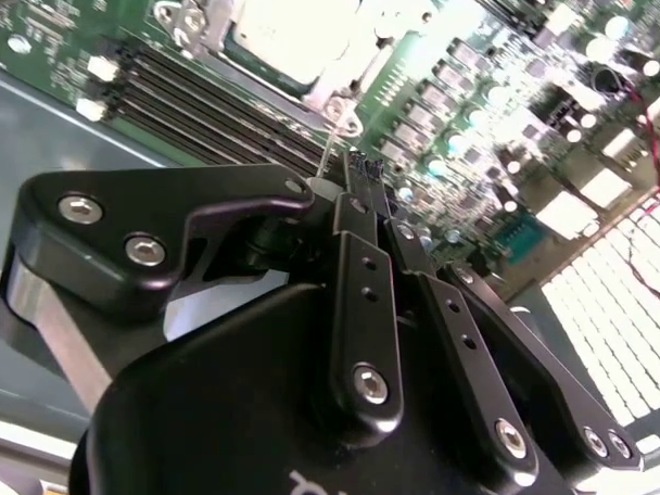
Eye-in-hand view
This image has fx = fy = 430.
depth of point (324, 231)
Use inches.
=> Maybe 4.7 in.
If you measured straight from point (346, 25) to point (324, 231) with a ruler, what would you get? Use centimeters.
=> That's roughly 10.2 cm.
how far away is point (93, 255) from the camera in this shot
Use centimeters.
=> Roughly 6.8 cm.
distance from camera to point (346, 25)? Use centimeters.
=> The depth is 17.4 cm.
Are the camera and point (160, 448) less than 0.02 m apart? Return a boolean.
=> False
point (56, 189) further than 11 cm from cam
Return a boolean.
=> False
